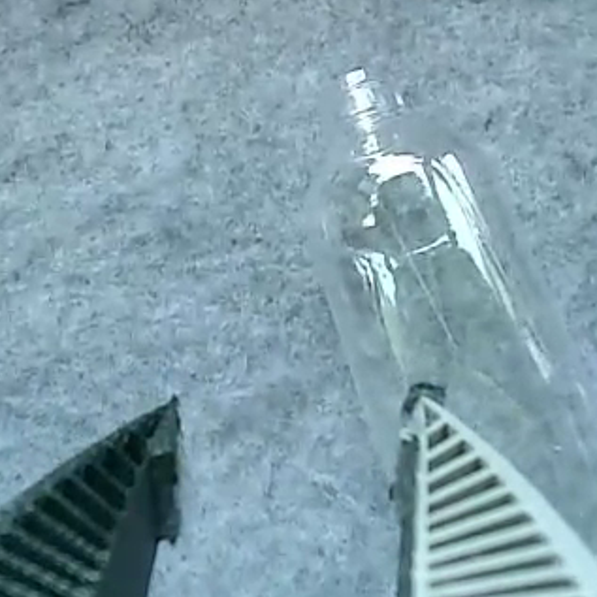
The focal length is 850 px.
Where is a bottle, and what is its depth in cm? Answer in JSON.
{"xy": [439, 306], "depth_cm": 19.3}
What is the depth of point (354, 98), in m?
0.21
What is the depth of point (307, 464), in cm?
18.2
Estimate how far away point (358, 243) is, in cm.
19.9
